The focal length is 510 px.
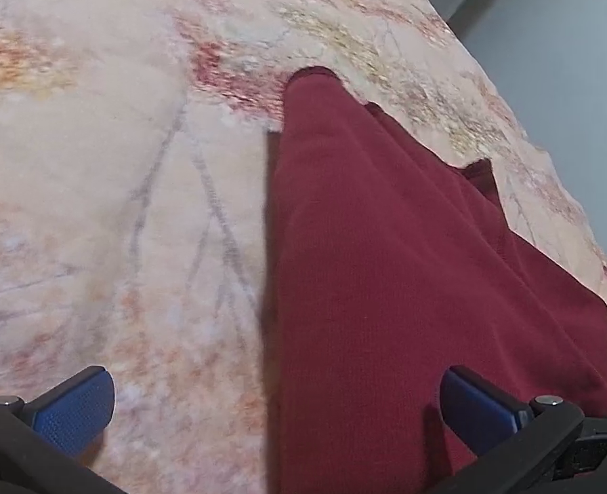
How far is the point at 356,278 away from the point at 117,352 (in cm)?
8.9

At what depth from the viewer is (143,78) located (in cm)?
29.3

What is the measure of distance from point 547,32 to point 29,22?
7.465 ft

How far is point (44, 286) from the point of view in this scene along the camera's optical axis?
0.16 meters

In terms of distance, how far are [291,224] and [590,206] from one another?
174.5 cm

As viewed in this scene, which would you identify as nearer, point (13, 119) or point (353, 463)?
point (353, 463)

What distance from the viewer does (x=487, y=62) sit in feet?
7.41

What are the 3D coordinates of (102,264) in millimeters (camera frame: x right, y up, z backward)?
(-79, -7, -189)

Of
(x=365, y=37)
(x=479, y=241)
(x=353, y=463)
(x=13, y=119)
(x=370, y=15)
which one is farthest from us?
(x=370, y=15)

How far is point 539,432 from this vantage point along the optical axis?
0.273 feet

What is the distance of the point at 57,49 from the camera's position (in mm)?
257

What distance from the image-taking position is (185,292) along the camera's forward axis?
207mm

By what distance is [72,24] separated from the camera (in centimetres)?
28.3

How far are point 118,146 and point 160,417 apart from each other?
0.14m

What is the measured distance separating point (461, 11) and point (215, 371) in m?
2.83

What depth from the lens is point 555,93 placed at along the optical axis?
1.86 metres

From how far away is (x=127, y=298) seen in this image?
0.618 feet

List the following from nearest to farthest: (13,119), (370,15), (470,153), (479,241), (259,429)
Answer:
1. (259,429)
2. (13,119)
3. (479,241)
4. (470,153)
5. (370,15)

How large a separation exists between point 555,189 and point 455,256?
49.2 centimetres

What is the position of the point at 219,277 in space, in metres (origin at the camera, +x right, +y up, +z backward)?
(-0.037, -0.014, -0.223)

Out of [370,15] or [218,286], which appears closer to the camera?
[218,286]

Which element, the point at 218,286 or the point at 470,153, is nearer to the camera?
the point at 218,286

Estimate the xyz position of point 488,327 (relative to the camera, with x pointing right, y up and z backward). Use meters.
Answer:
(0.075, -0.032, -0.195)
